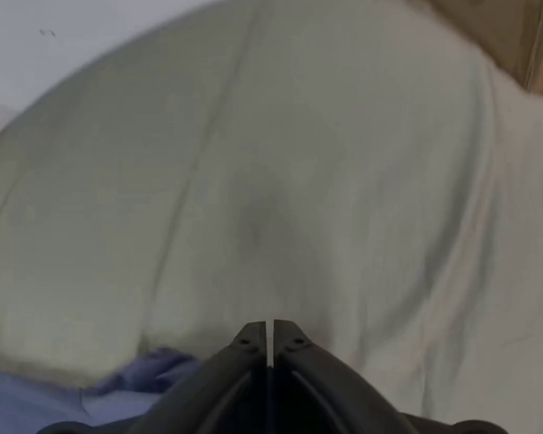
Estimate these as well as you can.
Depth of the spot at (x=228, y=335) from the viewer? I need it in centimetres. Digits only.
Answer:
20.4
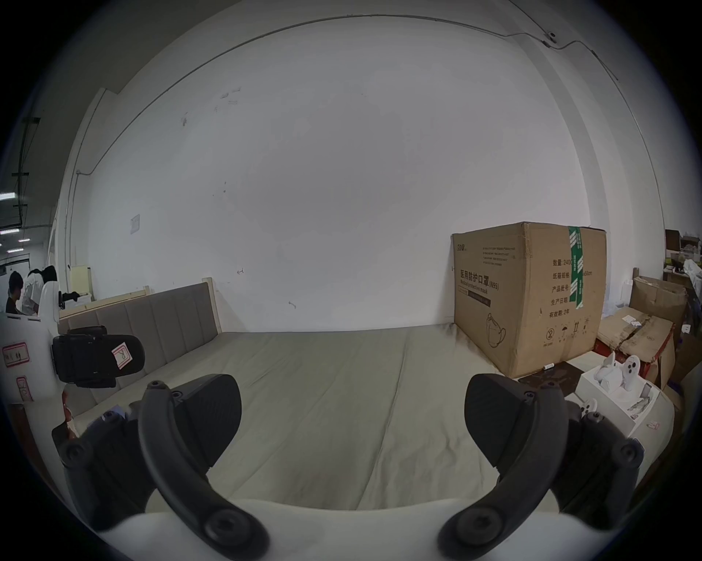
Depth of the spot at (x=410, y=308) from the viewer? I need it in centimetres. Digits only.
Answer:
112.8
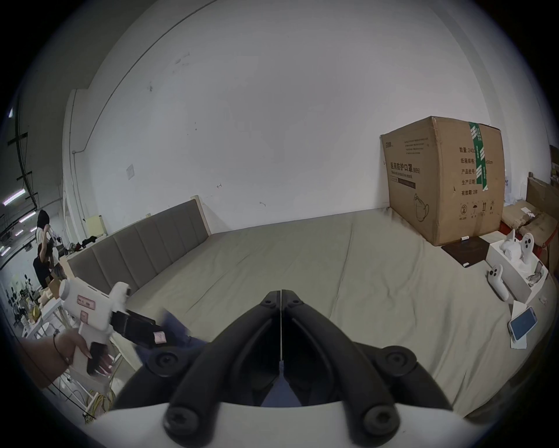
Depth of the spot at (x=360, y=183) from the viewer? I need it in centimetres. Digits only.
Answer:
103.6
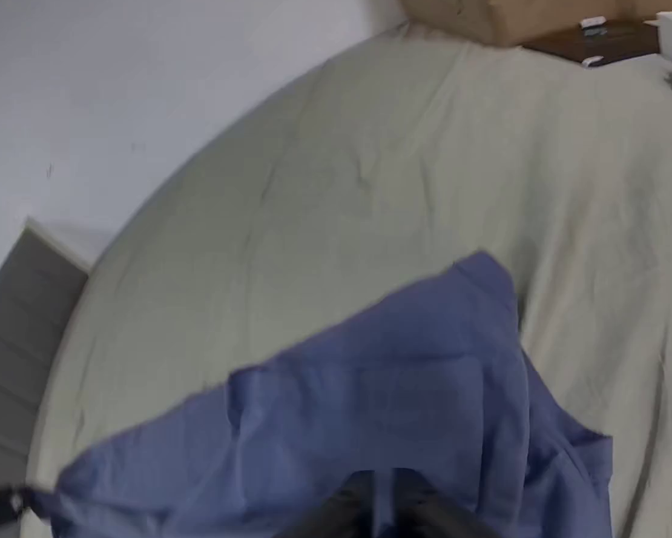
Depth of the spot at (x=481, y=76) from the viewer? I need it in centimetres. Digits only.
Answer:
38.1
